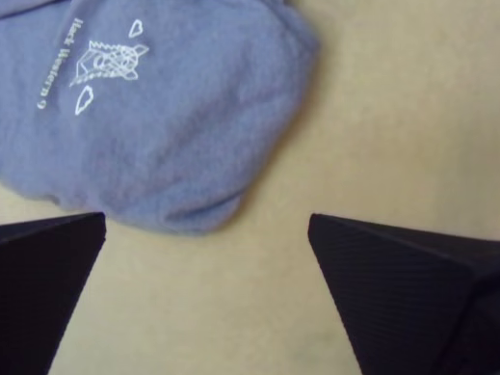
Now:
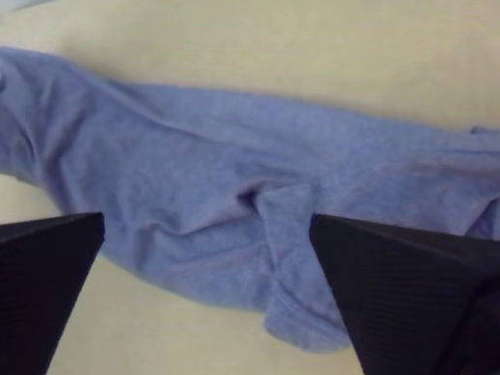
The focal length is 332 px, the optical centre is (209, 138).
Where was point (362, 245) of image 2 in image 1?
on the gripper
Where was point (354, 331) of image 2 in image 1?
on the gripper
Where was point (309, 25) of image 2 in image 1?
out of view
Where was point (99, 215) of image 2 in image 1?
on the gripper
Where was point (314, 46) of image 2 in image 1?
out of view
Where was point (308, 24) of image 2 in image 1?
out of view
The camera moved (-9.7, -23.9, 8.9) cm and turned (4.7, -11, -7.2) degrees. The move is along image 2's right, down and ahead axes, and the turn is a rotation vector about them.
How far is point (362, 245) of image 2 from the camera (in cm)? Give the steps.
In image 1: it moves with the camera, so can't triangulate
Estimated depth: about 7.4 cm
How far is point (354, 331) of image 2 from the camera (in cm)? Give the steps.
In image 1: it moves with the camera, so can't triangulate
Estimated depth: about 7.5 cm
